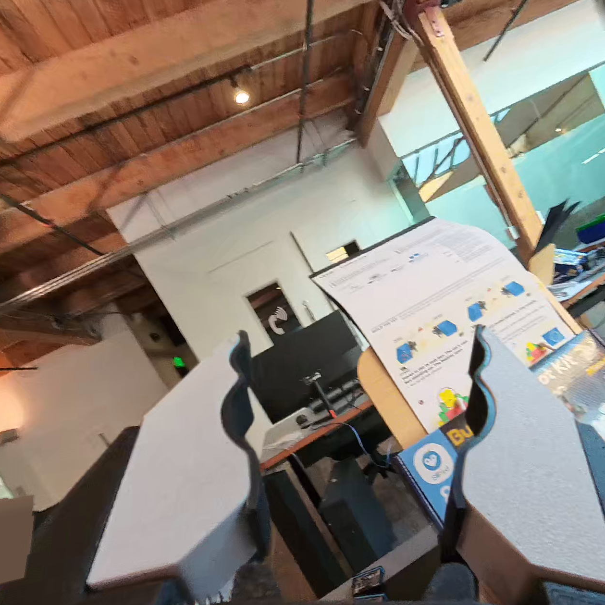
Find the depth of the spot at pixel <210, 233>. (Unit: metres) Return JSON. Answer: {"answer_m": 4.864}
Estimate how far from the lens the printed instruction sheet at <446, 301> is. (Unit: metres) Return JSON. Answer: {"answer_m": 0.577}
dist the printed instruction sheet at <446, 301> to the spot at pixel <548, 521>? (Unit: metres) Return JSON. Answer: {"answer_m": 0.554}
Order the spot at pixel <123, 477> and the spot at pixel <548, 521> by distance to the camera: which is closest? Return JSON. Answer: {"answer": "spot at pixel <548, 521>"}
What depth does the camera see the spot at pixel <462, 472> at? (Unit: metres) Return JSON. Answer: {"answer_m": 0.068}
